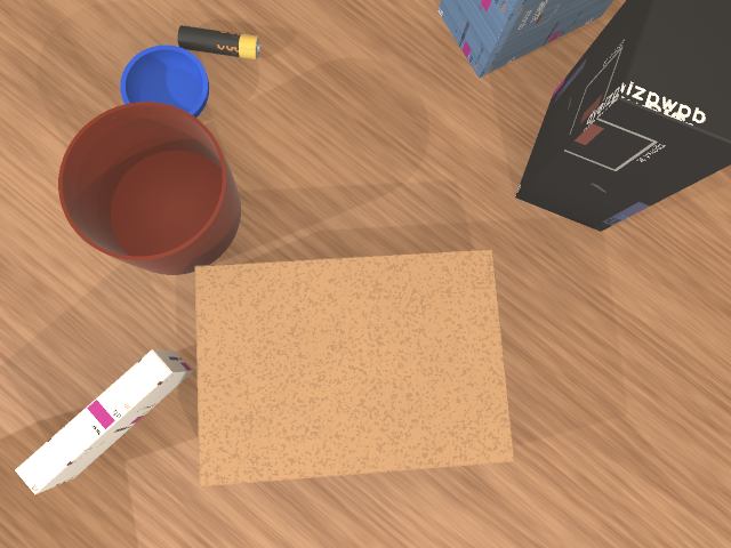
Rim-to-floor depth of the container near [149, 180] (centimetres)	6
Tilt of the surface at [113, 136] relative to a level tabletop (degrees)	89
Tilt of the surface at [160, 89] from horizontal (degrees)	0
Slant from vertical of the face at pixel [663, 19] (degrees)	90
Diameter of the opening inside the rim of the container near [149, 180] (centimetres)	8
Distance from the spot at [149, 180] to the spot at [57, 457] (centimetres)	17
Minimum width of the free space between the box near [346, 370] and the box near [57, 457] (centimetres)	1
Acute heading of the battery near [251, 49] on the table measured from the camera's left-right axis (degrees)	7
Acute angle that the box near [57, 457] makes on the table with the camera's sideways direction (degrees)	43
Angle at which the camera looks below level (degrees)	80
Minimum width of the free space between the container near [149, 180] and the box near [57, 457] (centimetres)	4
